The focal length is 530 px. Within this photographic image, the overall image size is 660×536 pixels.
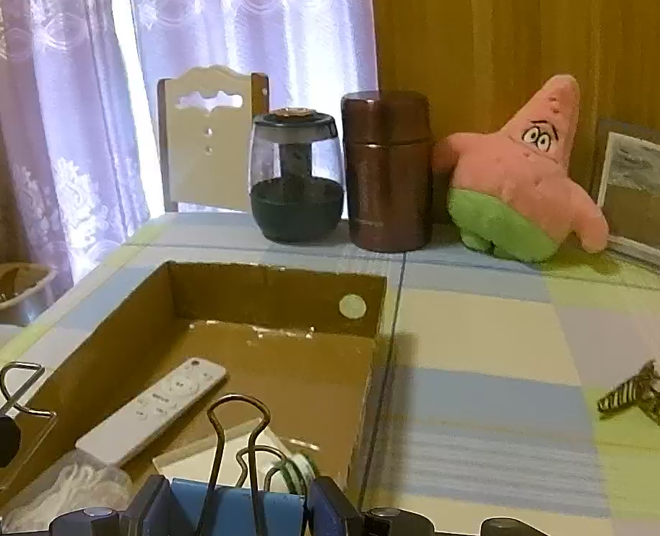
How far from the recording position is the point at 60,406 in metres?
0.332

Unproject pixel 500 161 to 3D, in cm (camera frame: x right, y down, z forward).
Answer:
(20.0, -12.7, 60.6)

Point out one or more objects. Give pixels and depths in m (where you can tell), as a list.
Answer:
- brown canister [388, 171]: 0.641 m
- blue binder clip [235, 528]: 0.116 m
- chair [213, 135]: 1.378 m
- spring [657, 391]: 0.382 m
- dark glass jar [297, 174]
- Patrick plush [527, 178]: 0.586 m

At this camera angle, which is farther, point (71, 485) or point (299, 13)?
point (299, 13)

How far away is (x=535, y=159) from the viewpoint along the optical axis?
0.594m

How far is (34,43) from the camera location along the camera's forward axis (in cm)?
154.2

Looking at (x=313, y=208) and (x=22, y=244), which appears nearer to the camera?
(x=313, y=208)

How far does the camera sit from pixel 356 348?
0.479m

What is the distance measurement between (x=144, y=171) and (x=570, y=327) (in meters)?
1.486

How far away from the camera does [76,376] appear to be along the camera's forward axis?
357 mm

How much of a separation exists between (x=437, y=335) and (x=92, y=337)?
0.305 m

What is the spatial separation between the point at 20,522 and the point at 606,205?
2.362ft

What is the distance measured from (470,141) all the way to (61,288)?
1767 mm

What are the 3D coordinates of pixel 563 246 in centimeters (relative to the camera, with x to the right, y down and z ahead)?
(31.2, -3.8, 67.5)

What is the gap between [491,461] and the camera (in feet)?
1.141

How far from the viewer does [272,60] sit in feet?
4.998

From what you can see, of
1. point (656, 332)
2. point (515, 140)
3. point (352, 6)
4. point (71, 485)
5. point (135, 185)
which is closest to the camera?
point (71, 485)

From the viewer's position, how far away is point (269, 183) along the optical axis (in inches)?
27.43
